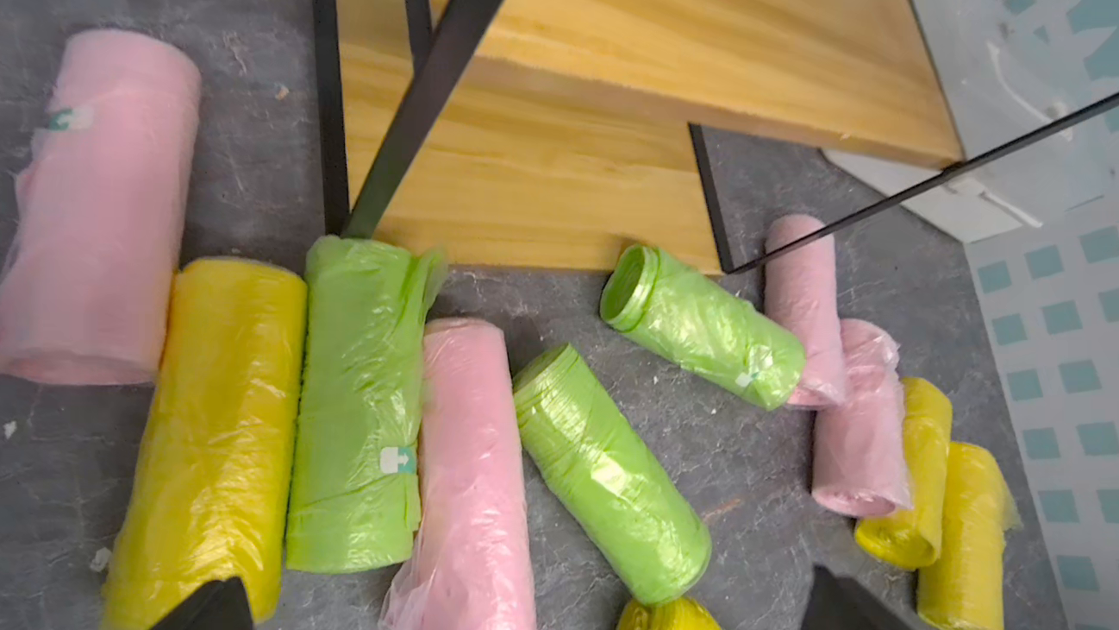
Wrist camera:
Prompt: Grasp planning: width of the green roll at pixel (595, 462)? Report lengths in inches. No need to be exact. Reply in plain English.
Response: It measures about 2 in.

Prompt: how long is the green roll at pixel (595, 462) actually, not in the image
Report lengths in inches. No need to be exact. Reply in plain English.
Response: About 5 in, I think.

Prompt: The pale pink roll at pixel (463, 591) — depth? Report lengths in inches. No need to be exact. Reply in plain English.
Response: Around 10 in.

